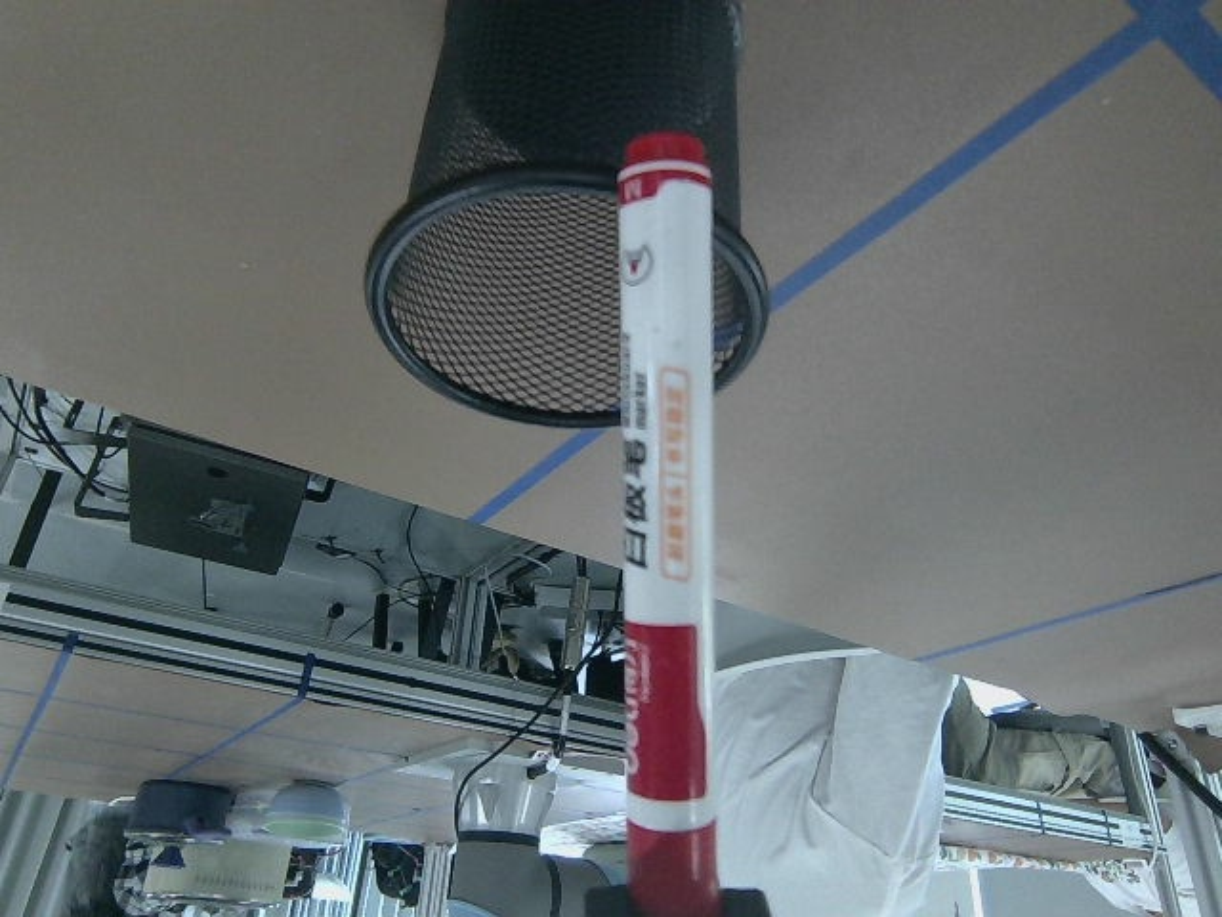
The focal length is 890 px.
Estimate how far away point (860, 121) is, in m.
0.288
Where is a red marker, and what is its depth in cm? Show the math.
Pixel: (659, 518)
Edge pixels: (626, 526), (713, 524)
Size in pixels = √((713 - 626)² + (526 - 524)²) = 87 px
Actual size ≈ 1.3 cm
Depth = focal length × actual size / size in pixels = 890 × 1.3 / 87 = 13.3 cm
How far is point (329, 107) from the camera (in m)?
0.296
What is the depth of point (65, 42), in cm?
27.9
